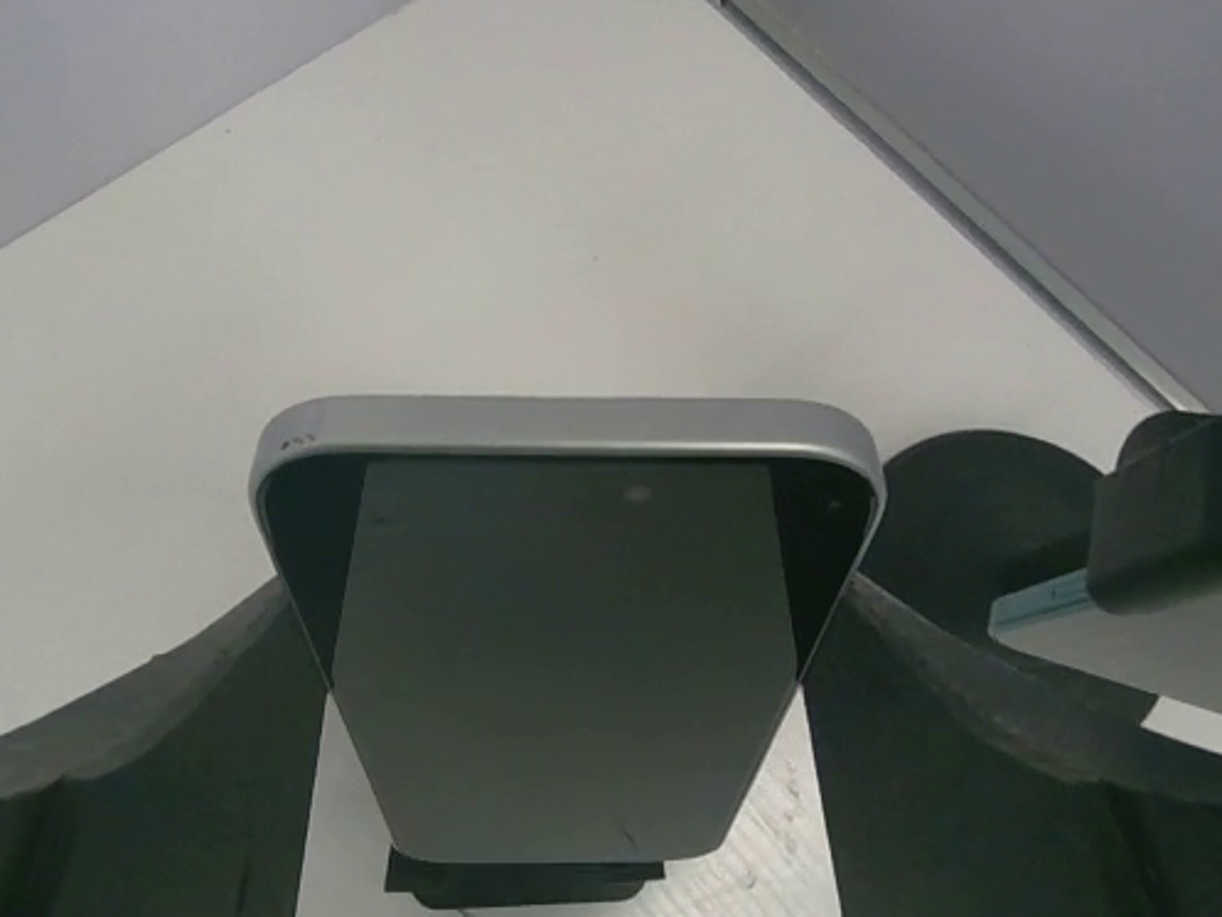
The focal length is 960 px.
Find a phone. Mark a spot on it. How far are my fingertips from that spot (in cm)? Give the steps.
Where the fingertips would meet: pixel (569, 583), depth ≈ 14.9 cm
Phone: pixel (561, 603), depth ≈ 11.5 cm
Forward = object depth - fingertip depth = 11.5 - 14.9 = -3.4 cm
Right of the fingertips ≈ -0.1 cm
Down from the fingertips ≈ -0.2 cm
Distance = sqrt(forward^2 + right^2 + down^2) = sqrt((-3.4)^2 + (-0.1)^2 + (-0.2)^2) = 3.4 cm
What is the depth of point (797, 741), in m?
0.302
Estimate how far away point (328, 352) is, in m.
0.341
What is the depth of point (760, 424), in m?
0.094
